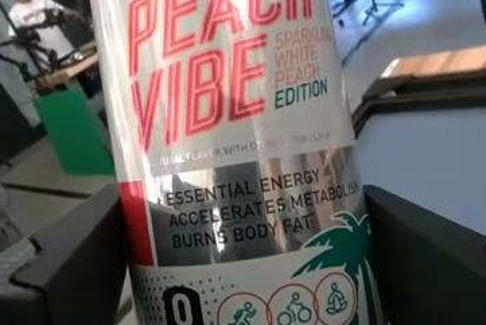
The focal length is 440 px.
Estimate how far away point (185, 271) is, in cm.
8.2
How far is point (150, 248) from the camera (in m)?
0.086
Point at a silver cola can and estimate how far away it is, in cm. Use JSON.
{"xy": [241, 190], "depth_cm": 7.9}
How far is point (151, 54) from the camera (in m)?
0.085
